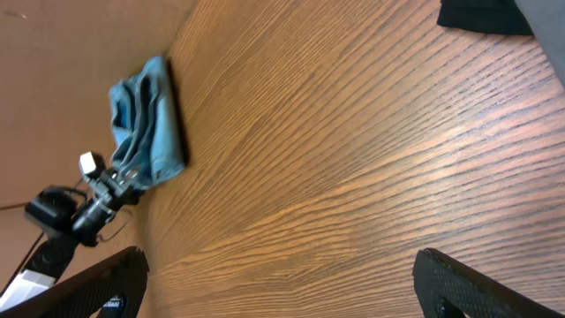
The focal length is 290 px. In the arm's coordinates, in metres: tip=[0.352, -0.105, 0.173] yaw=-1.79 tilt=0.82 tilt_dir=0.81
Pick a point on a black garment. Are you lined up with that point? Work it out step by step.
Black garment: pixel (479, 16)
Going straight down, the gripper lands at: (435, 195)
Offset right in the image: about 0.030 m
Offset up in the image: about 0.126 m
Image right, in the arm's axes = (cos(yaw), sin(yaw)) = (cos(-1.79), sin(-1.79)) = (-0.217, -0.976)
Image up, in the arm's axes = (-sin(yaw), cos(yaw)) = (0.976, -0.217)
Move = offset right * image right + offset up * image up = 0.030 * (-0.217, -0.976) + 0.126 * (0.976, -0.217) = (0.116, -0.057) m
New position = tip + move = (0.352, -0.105) + (0.116, -0.057) = (0.468, -0.162) m
Length of the move = sqrt(0.116^2 + (-0.057)^2) = 0.129 m
Lined up (within 0.02 m)? 0.129 >= 0.02, so no
